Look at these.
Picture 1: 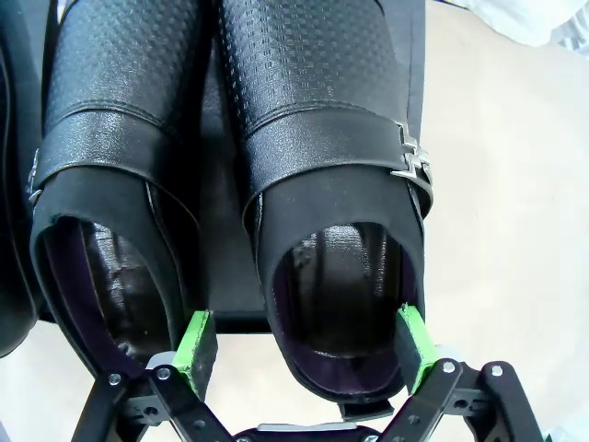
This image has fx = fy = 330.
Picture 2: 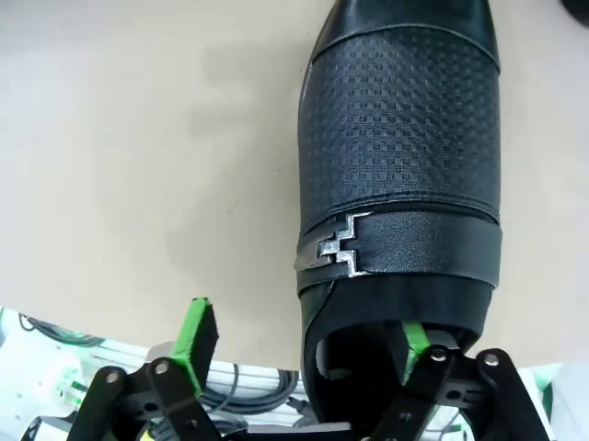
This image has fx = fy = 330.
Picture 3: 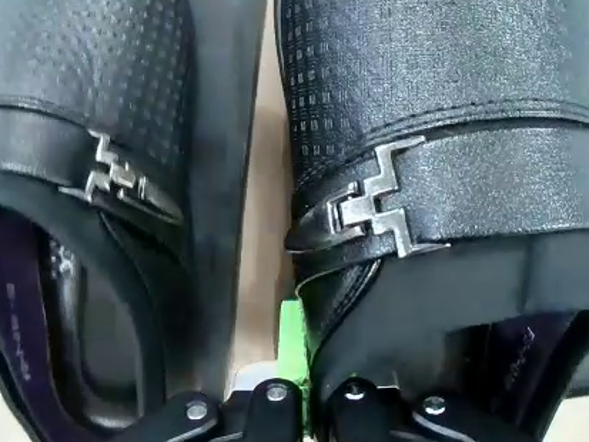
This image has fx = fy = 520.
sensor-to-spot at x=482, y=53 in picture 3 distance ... 9.6 centimeters
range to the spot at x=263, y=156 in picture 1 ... 11.3 centimeters
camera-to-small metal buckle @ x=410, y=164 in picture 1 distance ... 11.2 centimeters
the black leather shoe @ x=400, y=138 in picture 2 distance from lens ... 11.6 centimeters
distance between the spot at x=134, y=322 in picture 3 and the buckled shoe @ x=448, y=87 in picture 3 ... 11.5 centimeters
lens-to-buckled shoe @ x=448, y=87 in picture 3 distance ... 9.7 centimeters
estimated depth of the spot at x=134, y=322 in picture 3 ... 15.4 centimeters
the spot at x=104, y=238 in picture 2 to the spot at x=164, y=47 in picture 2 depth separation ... 5.0 centimeters
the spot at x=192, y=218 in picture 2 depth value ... 19.6 centimeters
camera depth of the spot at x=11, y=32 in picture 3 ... 15.1 centimeters
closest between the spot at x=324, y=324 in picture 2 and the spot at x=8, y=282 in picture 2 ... the spot at x=324, y=324 in picture 2
